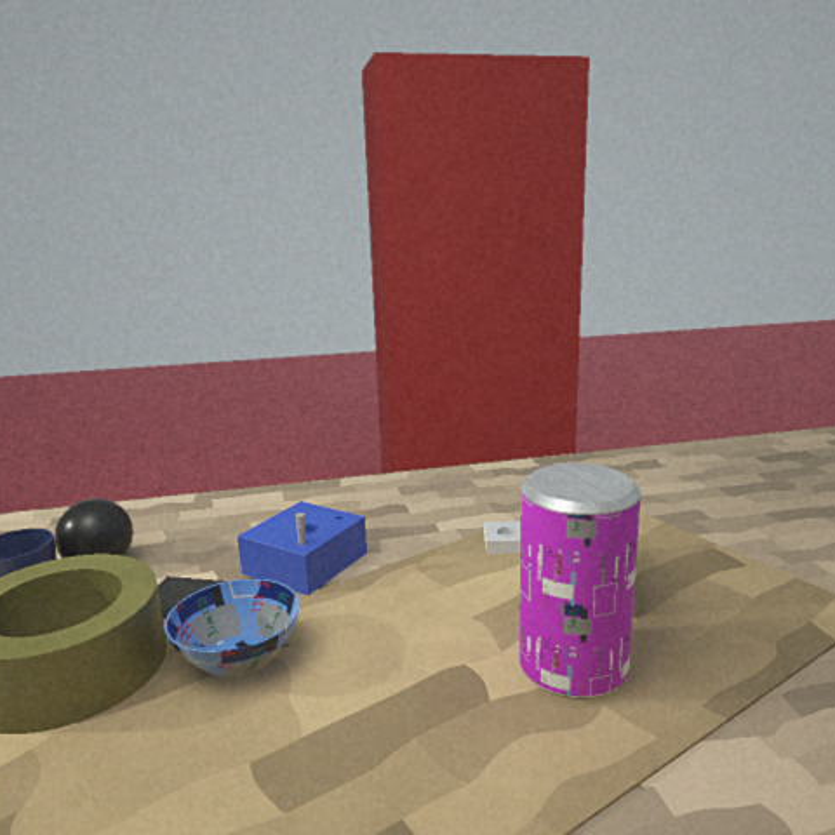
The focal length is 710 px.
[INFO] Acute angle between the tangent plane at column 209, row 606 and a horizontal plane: 62 degrees
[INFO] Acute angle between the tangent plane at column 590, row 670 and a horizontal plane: 90 degrees
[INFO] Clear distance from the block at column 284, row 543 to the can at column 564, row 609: 165mm
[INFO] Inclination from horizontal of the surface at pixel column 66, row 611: 90 degrees
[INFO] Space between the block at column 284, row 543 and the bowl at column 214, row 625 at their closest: 39mm
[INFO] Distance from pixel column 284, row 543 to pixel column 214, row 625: 82mm
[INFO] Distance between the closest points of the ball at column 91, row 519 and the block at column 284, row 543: 94mm
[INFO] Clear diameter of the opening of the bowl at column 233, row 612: 78mm
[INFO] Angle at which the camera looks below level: 17 degrees
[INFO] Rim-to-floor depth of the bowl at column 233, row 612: 30mm
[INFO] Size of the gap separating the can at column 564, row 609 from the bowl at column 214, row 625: 136mm
